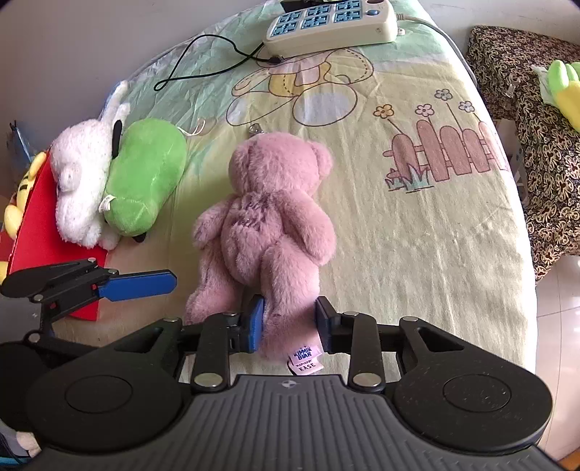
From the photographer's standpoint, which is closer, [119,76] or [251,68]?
[251,68]

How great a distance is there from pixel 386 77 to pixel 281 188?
0.568 feet

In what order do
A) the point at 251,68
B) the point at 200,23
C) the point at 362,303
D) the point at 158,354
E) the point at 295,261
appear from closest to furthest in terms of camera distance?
the point at 158,354 < the point at 295,261 < the point at 362,303 < the point at 251,68 < the point at 200,23

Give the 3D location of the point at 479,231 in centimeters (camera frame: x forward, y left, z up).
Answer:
(15.0, -12.7, 0.2)

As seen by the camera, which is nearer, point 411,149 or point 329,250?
point 329,250

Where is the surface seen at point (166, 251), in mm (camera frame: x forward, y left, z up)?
(252, 123, -16)

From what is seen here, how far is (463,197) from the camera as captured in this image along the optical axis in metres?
0.161

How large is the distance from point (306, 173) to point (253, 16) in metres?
0.436

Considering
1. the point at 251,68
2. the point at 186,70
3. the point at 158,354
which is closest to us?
the point at 158,354

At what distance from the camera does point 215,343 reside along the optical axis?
0.236 feet

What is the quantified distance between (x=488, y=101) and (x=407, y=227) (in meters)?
0.624

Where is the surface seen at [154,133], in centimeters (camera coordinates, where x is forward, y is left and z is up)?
(23.2, 13.5, 10.1)

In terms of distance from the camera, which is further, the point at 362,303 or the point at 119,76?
the point at 119,76

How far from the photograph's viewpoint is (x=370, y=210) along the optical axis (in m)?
0.187

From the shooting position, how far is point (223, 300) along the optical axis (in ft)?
0.498

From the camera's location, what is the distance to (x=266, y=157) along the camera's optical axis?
6.82 inches

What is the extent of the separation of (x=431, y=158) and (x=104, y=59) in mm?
820

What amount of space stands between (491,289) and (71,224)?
31.7 centimetres

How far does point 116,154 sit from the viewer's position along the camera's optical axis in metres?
0.218

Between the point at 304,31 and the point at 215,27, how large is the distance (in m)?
0.305

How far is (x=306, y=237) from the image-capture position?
137 mm

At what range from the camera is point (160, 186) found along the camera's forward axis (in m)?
0.237

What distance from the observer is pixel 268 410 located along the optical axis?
48 millimetres
